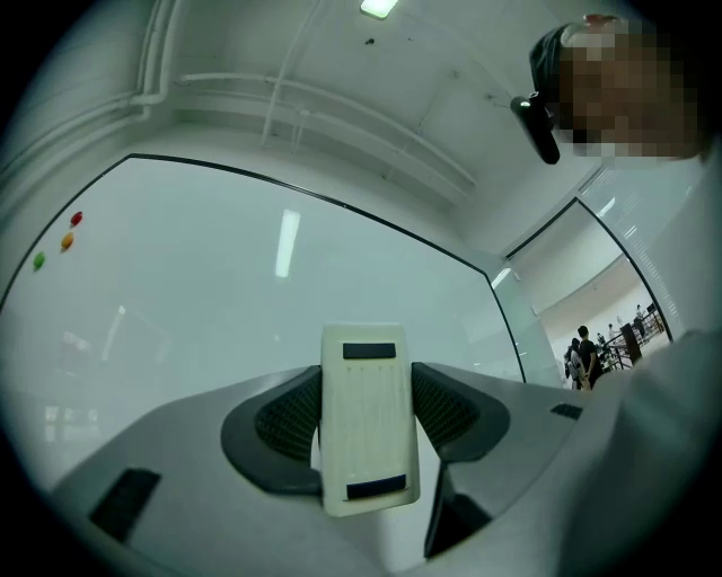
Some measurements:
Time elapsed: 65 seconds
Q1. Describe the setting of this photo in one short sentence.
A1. It is a white indoor room with pipes along the ceiling and a glossy white board on the wall.

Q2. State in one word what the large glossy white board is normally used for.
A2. Writing

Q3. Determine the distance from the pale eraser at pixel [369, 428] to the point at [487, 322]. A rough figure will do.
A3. 44 cm

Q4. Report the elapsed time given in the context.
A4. 65 seconds

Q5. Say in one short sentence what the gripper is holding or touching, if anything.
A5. The gripper is holding a pale rectangular block with a dark strip near each end.

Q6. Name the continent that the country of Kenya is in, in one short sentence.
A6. Kenya is in Africa.

